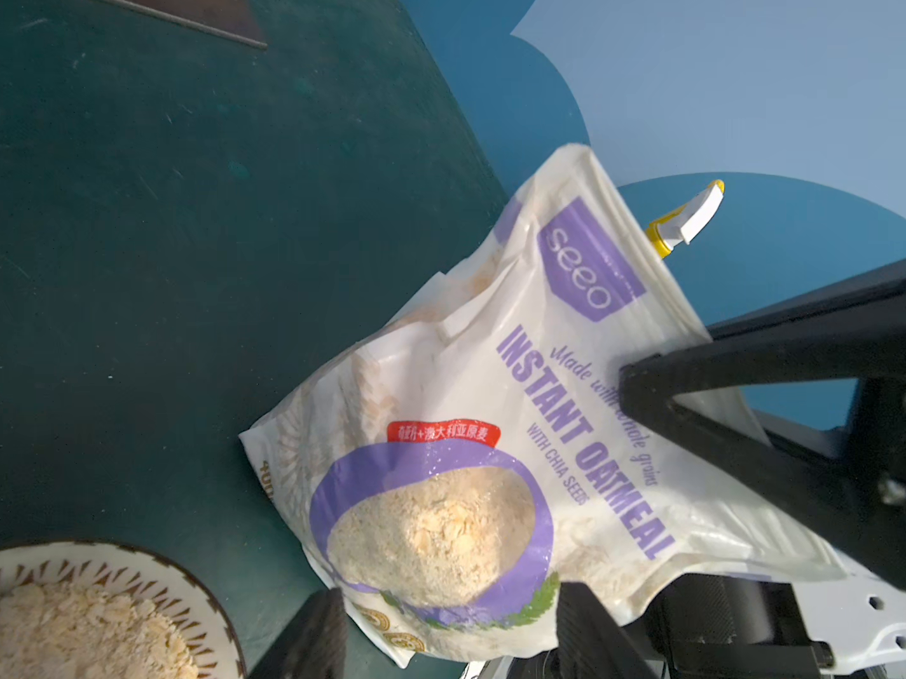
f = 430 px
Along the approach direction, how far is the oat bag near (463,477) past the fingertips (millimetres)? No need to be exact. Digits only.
43
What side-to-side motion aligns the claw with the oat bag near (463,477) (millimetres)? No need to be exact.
3 right
